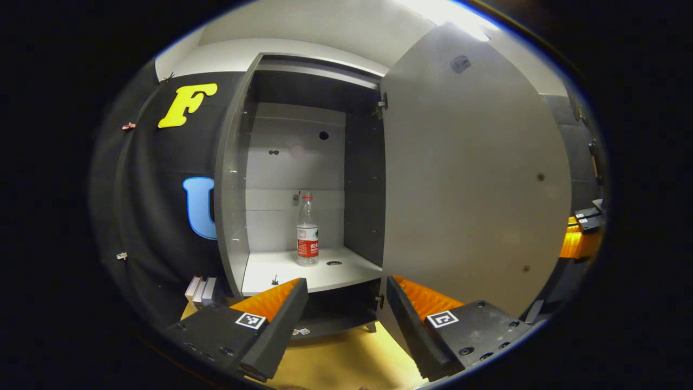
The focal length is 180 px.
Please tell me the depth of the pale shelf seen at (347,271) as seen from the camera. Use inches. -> Approx. 16.8 inches.
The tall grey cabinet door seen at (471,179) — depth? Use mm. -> Approx. 224 millimeters.
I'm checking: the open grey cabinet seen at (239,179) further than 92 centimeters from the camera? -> No.
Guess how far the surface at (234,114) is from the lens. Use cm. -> Approx. 24.6 centimeters.
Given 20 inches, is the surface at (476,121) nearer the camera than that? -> Yes.
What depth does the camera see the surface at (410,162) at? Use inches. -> Approx. 13.9 inches.
